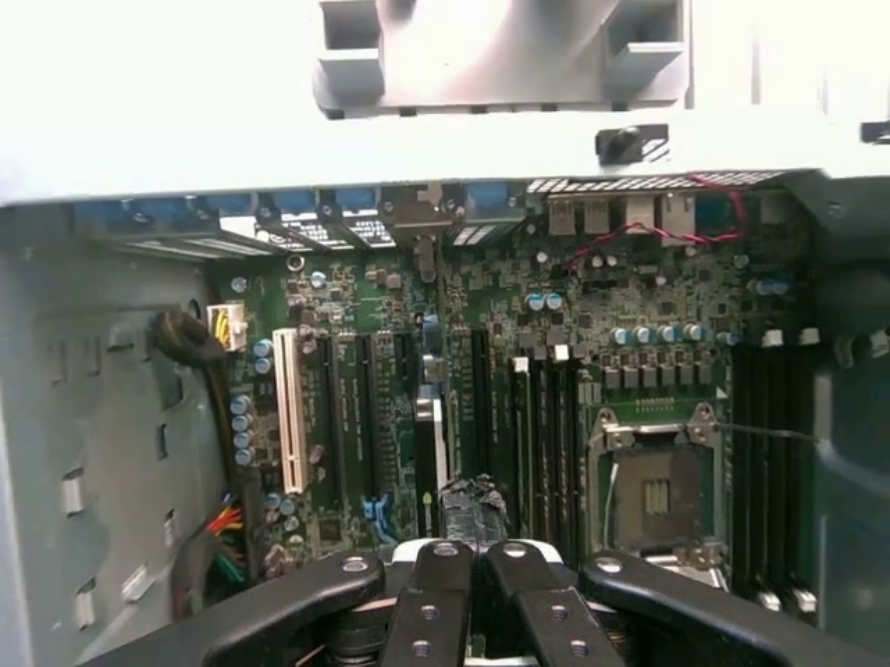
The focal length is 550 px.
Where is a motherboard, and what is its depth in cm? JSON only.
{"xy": [545, 367], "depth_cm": 29.2}
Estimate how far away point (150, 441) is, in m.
0.226
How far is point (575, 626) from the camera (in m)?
0.081
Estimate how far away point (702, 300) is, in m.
0.298
